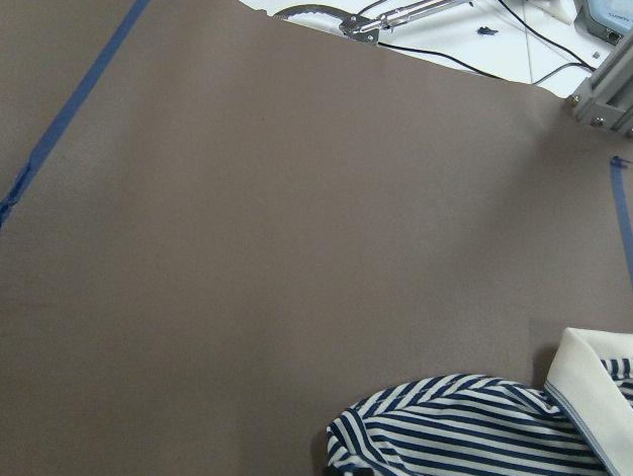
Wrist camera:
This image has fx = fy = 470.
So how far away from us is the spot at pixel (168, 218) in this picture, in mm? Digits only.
282
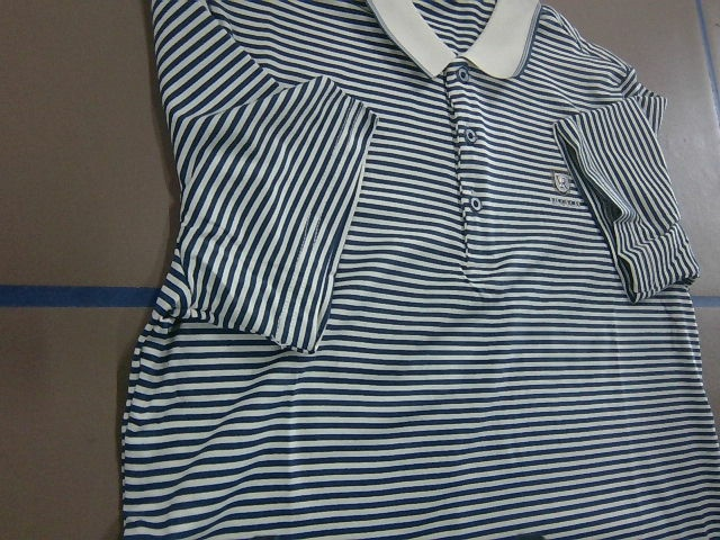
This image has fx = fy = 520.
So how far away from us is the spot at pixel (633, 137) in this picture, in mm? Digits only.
462
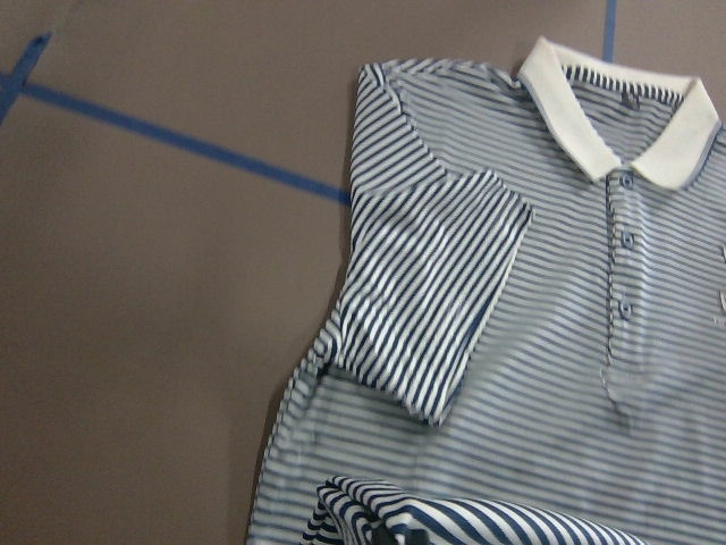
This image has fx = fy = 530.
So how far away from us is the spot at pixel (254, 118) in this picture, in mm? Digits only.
346
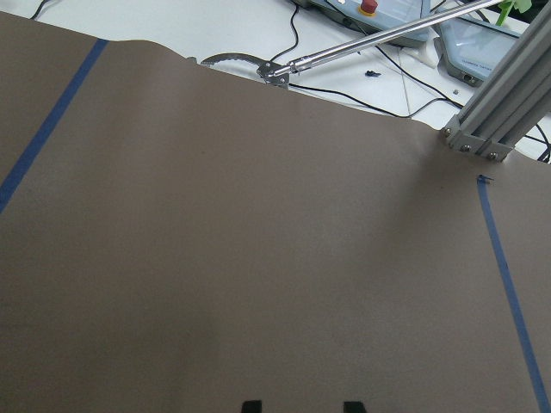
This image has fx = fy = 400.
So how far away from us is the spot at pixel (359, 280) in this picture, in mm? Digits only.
308
